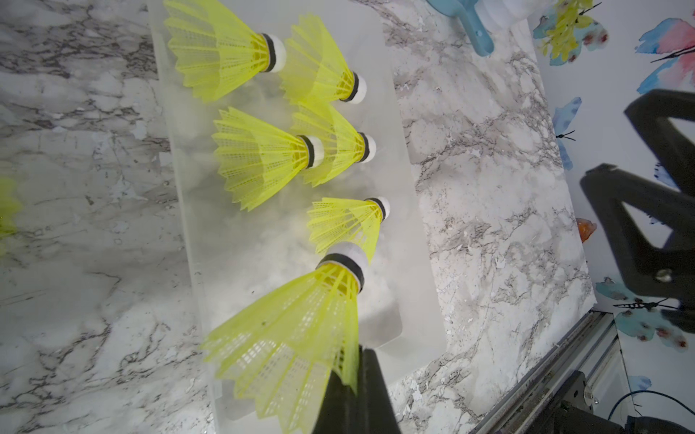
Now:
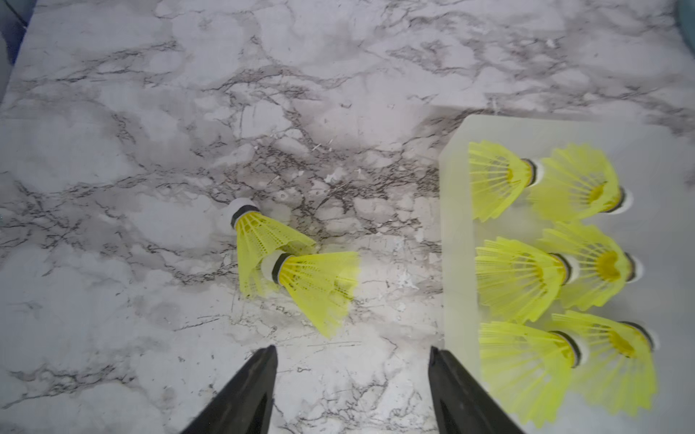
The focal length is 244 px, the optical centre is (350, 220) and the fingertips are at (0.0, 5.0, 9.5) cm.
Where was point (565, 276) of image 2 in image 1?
[309, 161]
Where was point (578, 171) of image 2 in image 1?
[311, 49]
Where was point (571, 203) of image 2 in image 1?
[310, 85]
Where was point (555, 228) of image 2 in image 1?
[300, 110]
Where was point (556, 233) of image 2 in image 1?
[303, 118]
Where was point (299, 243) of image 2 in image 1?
out of view
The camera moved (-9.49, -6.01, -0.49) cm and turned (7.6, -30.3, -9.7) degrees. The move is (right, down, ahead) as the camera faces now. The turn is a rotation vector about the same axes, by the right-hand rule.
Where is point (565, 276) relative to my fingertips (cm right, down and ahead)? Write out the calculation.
Same point in image 1: (309, 161)
Lens distortion: small
Without the rotation = (309, 161) rotated by (-7.6, 30.3, 9.7) degrees = (450, 198)
Parallax in x = 450 − 565 = -115 px
Pixels from centre = 450 − 350 = 100 px
Depth = (focal length × move right − pixels from centre × move ahead) / parallax = (244 × (-9.49) − 100 × (-0.49)) / (-115) = (-2315.56 − (-49)) / (-115) = -2266.56 / (-115) = 19.7 cm
Right of the camera ≈ 17.3 cm
Down from the camera ≈ 4.2 cm
From the fingertips = (right, down, depth) − fingertips = (17.3, 4.2, 19.7) − (0.0, 5.0, 9.5) = (17.3, -0.8, 10.2) cm
Is that point where the fingertips would close? no
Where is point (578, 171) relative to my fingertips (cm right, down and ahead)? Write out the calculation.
Same point in image 1: (311, 49)
Lens distortion: small
Without the rotation = (311, 49) rotated by (-7.6, 30.3, 9.7) degrees = (470, 88)
Parallax in x = 470 − 578 = -108 px
Pixels from centre = 470 − 350 = 120 px
Depth = (focal length × move right − pixels from centre × move ahead) / parallax = (244 × (-9.49) − 120 × (-0.49)) / (-108) = (-2315.56 − (-58.8)) / (-108) = -2256.76 / (-108) = 20.9 cm
Right of the camera ≈ 19.5 cm
Down from the camera ≈ -4.0 cm
From the fingertips = (right, down, depth) − fingertips = (19.5, -4.0, 20.9) − (0.0, 5.0, 9.5) = (19.5, -9.0, 11.4) cm
Is that point where the fingertips would close? no
